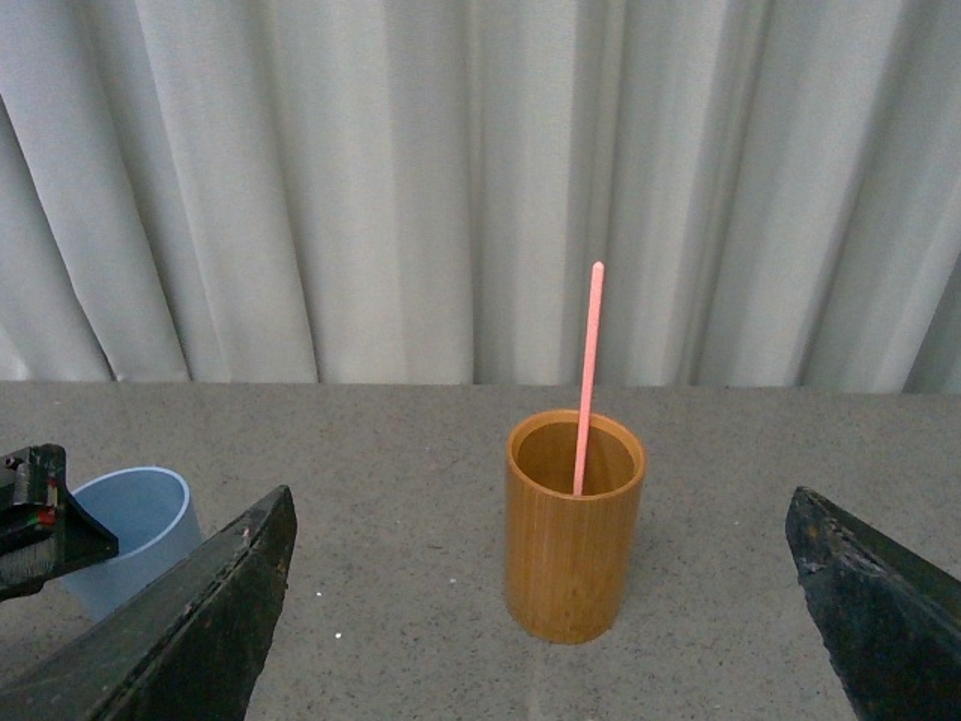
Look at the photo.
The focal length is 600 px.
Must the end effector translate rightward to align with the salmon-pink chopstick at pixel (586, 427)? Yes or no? yes
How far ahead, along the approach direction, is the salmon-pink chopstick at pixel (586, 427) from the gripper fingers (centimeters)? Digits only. 23.3
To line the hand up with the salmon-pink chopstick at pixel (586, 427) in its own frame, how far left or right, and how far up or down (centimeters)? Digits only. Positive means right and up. 5.8, -15.2
